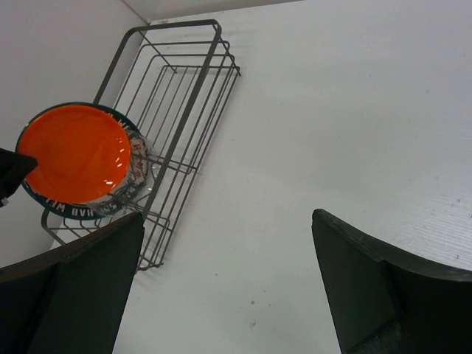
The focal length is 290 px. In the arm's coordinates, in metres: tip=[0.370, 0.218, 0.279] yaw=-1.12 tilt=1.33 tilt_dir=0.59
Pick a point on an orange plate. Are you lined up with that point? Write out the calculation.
Orange plate: at (79, 145)
Where the gripper would land if lowered straight down: (339, 268)
Gap right in the picture ≈ -0.325 m
Gap up in the picture ≈ 0.189 m
Picture right, in the arm's axes = (cos(yaw), sin(yaw)) = (cos(-1.12), sin(-1.12)) = (0.436, -0.900)
Picture up, in the arm's axes = (-sin(yaw), cos(yaw)) = (0.900, 0.436)
Move = gap right × picture right + gap up × picture up = -0.325 × (0.436, -0.900) + 0.189 × (0.900, 0.436) = (0.028, 0.375) m
Target = tip + move = (0.370, 0.218) + (0.028, 0.375) = (0.398, 0.593) m
Distance to move = √(0.028² + 0.375²) = 0.376 m
Lined up (within 0.02 m)? 0.376 ≥ 0.02, so no
